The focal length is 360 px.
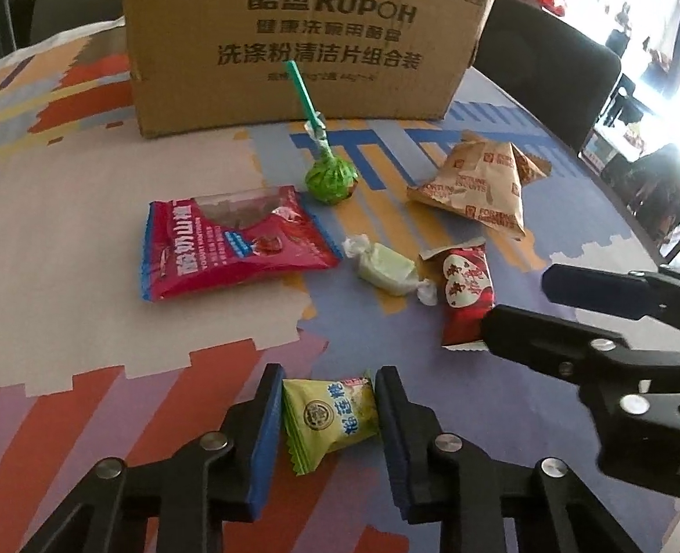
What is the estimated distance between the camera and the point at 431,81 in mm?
227

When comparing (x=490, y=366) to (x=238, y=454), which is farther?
(x=490, y=366)

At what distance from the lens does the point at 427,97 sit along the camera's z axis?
240 millimetres

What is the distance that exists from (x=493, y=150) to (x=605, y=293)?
0.10 meters

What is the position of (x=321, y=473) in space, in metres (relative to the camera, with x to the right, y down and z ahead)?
(-0.006, 0.067, 0.109)

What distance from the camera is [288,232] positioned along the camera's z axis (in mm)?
149

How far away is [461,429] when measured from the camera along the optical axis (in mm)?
126

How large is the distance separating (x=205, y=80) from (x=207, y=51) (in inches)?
0.76

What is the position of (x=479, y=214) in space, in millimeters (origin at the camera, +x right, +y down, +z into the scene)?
(74, -33, 177)

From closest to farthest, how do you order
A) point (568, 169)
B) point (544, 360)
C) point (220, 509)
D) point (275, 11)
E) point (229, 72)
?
1. point (220, 509)
2. point (544, 360)
3. point (275, 11)
4. point (229, 72)
5. point (568, 169)

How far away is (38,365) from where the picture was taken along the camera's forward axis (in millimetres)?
106

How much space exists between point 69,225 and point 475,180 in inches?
8.61

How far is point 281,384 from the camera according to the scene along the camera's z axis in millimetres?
110

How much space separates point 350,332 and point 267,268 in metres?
0.04

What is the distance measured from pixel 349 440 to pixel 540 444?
8.9 cm

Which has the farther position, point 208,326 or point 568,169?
point 568,169

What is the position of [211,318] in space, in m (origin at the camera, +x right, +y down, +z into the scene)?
(-0.052, 0.016, 0.136)

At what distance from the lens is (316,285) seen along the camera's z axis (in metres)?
0.15

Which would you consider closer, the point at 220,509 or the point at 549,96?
the point at 220,509

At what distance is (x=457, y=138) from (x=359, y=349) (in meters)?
0.20

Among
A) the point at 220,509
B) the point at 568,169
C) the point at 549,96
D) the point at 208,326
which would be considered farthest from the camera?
the point at 549,96

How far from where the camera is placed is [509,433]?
0.13 metres

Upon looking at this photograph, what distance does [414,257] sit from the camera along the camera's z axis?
174 mm
